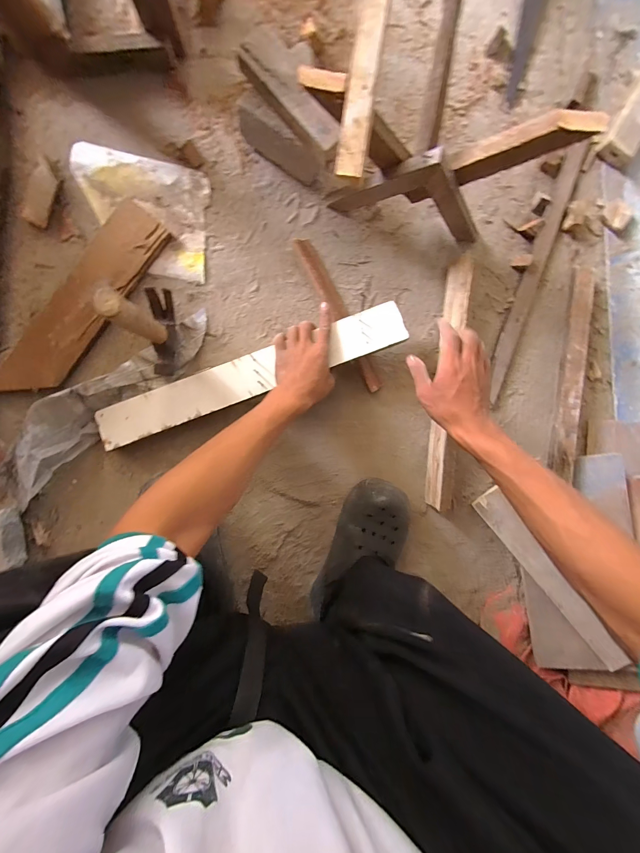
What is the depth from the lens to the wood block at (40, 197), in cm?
48.4
